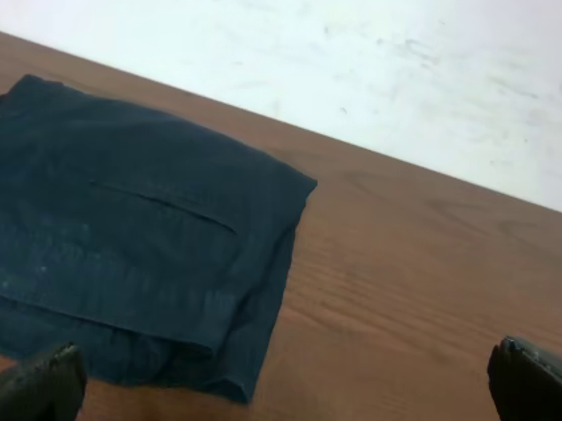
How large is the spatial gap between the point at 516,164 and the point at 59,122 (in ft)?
1.785

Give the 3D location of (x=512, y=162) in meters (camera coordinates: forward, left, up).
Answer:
(0.573, -0.311, 0.064)

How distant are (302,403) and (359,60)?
1.344 feet

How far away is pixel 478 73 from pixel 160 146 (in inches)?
15.56

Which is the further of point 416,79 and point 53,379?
point 416,79

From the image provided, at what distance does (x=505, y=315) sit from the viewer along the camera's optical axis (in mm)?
381

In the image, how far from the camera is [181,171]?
334 millimetres

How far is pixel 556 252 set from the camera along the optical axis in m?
0.501

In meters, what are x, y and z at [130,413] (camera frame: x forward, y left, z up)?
(0.228, 0.079, -0.107)

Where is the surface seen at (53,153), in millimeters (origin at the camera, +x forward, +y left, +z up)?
(304, 159, 40)

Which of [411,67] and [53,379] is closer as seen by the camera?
[53,379]

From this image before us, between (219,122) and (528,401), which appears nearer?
(528,401)

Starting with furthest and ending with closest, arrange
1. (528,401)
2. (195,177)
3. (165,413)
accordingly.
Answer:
1. (195,177)
2. (165,413)
3. (528,401)

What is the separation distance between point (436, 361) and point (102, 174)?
0.907ft

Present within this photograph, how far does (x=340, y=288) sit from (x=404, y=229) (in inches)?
5.36

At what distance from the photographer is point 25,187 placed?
276 mm

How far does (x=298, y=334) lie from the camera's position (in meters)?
0.302

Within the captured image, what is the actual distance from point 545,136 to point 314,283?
404 millimetres

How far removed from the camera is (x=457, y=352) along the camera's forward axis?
1.076 feet

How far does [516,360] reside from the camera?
0.085 meters

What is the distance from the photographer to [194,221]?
304 millimetres

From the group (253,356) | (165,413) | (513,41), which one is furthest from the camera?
(513,41)

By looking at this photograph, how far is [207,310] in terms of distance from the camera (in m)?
0.260
